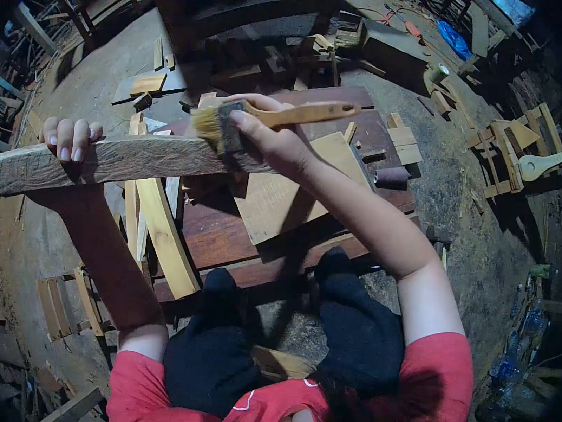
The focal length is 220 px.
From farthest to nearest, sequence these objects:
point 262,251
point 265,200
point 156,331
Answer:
point 262,251 > point 265,200 > point 156,331

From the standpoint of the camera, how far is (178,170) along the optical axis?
0.662 ft

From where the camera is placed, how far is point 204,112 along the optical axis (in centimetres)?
21.5

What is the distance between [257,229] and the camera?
0.467 m

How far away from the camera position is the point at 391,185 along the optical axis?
550 mm

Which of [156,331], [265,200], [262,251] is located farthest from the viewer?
[262,251]

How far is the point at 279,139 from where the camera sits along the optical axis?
0.206m

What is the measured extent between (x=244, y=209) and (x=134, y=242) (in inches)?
12.52

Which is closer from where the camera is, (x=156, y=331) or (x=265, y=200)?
(x=156, y=331)

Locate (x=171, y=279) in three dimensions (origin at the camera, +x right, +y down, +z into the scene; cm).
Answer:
(-25.1, 15.8, 43.3)

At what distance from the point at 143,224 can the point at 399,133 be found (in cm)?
83.5

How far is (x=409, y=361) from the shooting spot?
5.75 inches

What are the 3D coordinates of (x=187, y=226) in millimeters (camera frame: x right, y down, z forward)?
(-243, 41, 524)

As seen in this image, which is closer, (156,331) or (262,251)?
(156,331)

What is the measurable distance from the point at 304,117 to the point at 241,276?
0.408 meters

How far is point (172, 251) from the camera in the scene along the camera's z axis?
17.34 inches

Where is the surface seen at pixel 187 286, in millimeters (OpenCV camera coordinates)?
(-211, 168, 432)

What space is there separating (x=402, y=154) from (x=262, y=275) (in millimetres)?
557

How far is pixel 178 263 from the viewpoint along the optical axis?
1.430 ft

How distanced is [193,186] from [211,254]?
186 mm

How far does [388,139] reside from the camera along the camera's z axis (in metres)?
0.592

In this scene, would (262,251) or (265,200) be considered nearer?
(265,200)

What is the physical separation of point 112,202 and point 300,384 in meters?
0.825
